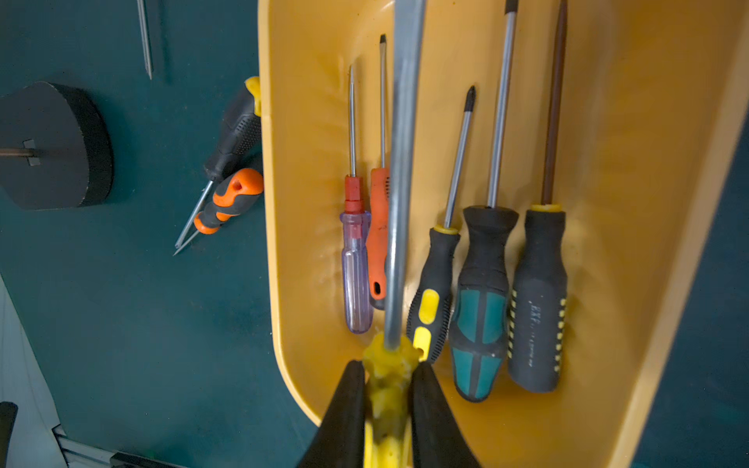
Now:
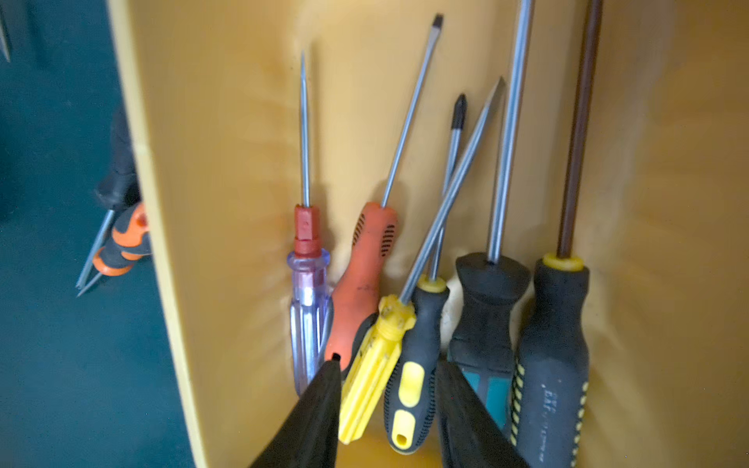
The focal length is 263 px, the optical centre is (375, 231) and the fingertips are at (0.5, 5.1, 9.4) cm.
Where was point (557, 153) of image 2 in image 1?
[540, 126]
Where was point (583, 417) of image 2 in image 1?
[563, 328]
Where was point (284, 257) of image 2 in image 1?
[338, 215]
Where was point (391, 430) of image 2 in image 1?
[412, 342]
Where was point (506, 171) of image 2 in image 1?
[499, 139]
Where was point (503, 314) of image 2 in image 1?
[497, 243]
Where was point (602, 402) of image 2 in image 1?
[582, 321]
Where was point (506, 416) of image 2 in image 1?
[502, 329]
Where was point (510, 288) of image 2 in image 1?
[501, 220]
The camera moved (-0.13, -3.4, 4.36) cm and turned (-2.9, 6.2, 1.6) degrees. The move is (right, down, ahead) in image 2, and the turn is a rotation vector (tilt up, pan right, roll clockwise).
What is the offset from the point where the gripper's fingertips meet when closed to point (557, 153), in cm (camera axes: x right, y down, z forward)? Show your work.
In image 1: (540, 126)
Lens distortion: small
With the camera's turn undone = (540, 126) rotated by (2.9, -6.2, -1.6) degrees = (503, 113)
Shift in x = 503 - 557 = -54 px
Pixels from centre = 503 - 375 = 128 px
Depth = (focal length * move right - pixels from centre * move ahead) / shift = (263 * (-0.13) - 128 * 4.36) / (-54) = (-34.19 - 558.08) / (-54) = -592.27 / (-54) = 11.0 cm
Right of the camera: about 7.6 cm
Down from the camera: about -3.0 cm
Offset = (right, down, depth) - fingertips = (7.6, -3.0, 11.0) - (0.5, 5.1, 9.4) = (7.1, -8.1, 1.6) cm
If I closed now, would that point be between the fingertips? no
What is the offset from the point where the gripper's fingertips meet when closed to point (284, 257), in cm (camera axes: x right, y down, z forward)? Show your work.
In image 1: (338, 215)
Lens distortion: small
With the camera's turn undone = (338, 215) rotated by (2.9, -6.2, -1.6) degrees = (308, 203)
Shift in y = 203 - 257 = -54 px
Pixels from centre = 203 - 231 = -28 px
Depth = (focal length * move down - pixels from centre * move ahead) / shift = (263 * (-3.4) - (-28) * 4.36) / (-54) = (-894.2 - (-122.08)) / (-54) = -772.12 / (-54) = 14.3 cm
Right of the camera = (x - centre x) * depth / focal length = (284 - 375) * 14.3 / 263 = -4.9 cm
Down from the camera = (y - centre y) * depth / focal length = (257 - 231) * 14.3 / 263 = 1.4 cm
Offset = (right, down, depth) - fingertips = (-4.9, 1.4, 14.3) - (0.5, 5.1, 9.4) = (-5.4, -3.7, 4.9) cm
If I closed now, would that point be between the fingertips? no
